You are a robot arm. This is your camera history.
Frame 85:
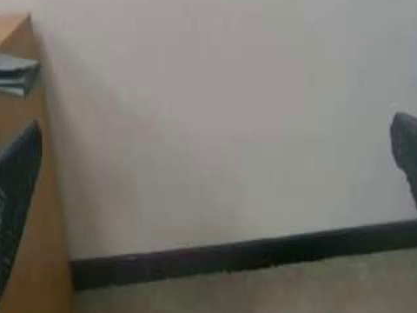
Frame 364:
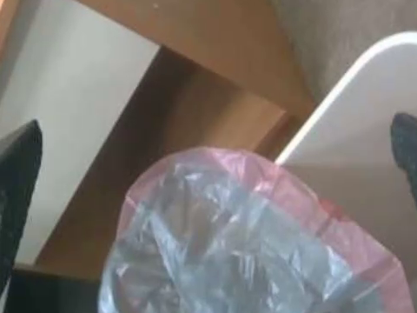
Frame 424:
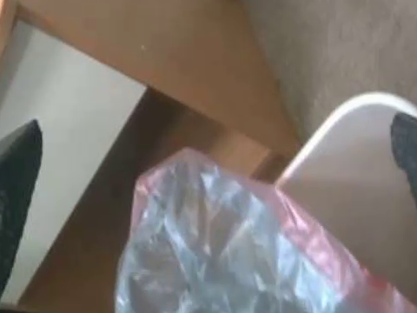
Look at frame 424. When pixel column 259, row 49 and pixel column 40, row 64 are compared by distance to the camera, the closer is pixel column 40, row 64.
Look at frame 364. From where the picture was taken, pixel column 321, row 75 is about 63.1 cm away.
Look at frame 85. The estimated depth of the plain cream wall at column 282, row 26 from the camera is 73.7 cm.
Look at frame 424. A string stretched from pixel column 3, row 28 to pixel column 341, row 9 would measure 47.4 cm.
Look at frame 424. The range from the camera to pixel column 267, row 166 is 60.7 cm.
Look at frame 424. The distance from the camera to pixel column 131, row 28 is 47.2 cm.
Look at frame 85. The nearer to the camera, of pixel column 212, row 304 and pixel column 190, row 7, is pixel column 190, row 7.
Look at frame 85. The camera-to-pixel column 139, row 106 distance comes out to 75.6 cm.
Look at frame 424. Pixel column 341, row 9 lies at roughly 62.9 cm from the camera.
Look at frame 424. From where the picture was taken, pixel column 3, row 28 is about 35.4 cm away.
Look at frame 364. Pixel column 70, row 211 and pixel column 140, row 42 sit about 38.0 cm from each other.
